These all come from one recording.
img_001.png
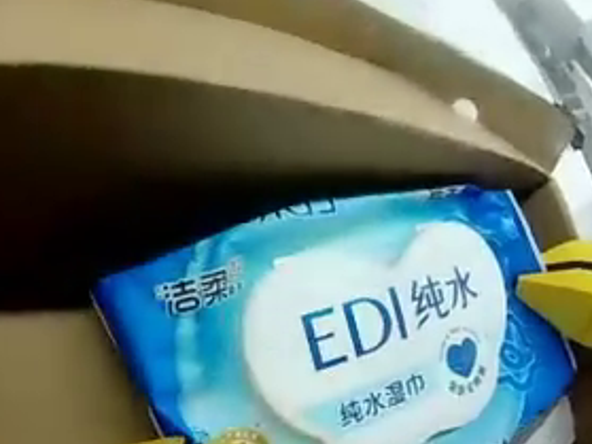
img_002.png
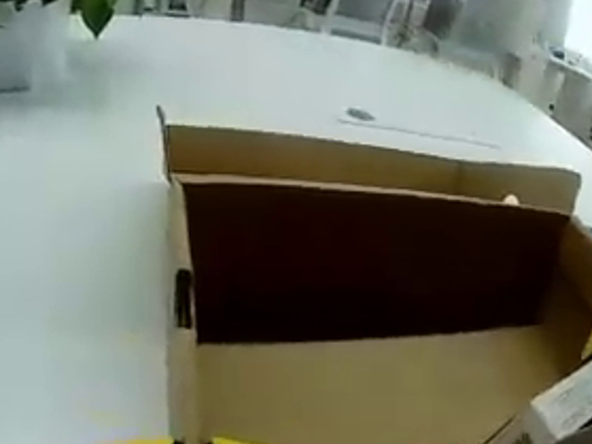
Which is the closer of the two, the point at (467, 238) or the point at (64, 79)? The point at (467, 238), I think.
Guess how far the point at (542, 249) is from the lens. The depth is 12.0 inches.
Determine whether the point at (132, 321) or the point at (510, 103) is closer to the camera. The point at (132, 321) sits closer.
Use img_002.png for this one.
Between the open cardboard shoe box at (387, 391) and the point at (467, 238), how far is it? That's roughly 4.3 inches.
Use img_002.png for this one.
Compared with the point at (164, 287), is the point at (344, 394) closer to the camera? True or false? true
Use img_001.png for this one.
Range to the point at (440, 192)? Approximately 7.0 inches.
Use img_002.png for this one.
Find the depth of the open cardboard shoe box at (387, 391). Somewhere near 9.6 inches.
